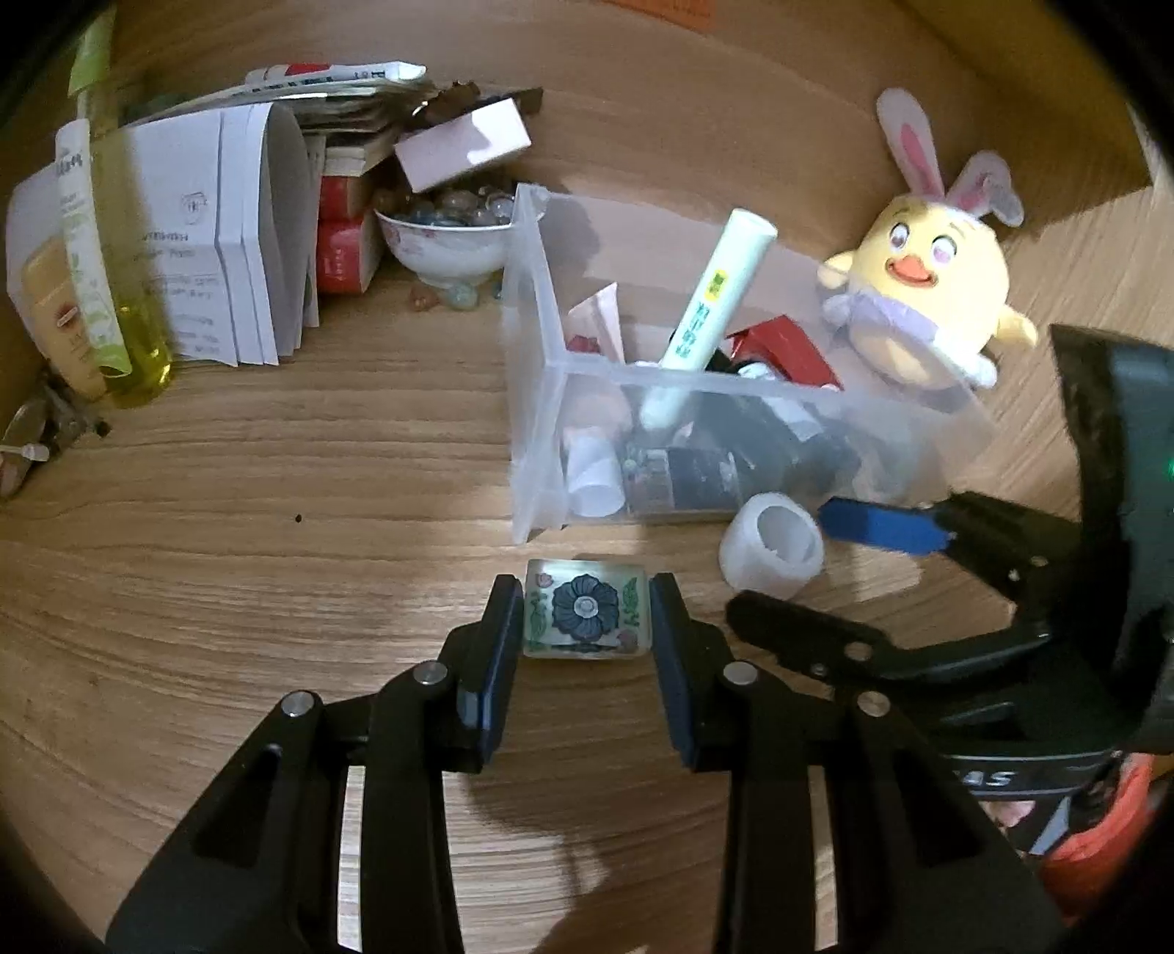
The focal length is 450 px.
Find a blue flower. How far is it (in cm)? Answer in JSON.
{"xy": [585, 604], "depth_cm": 11.7}
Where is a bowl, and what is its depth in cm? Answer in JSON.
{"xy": [446, 256], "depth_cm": 22.0}
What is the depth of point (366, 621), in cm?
12.5
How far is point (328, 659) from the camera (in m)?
0.113
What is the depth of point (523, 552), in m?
0.156
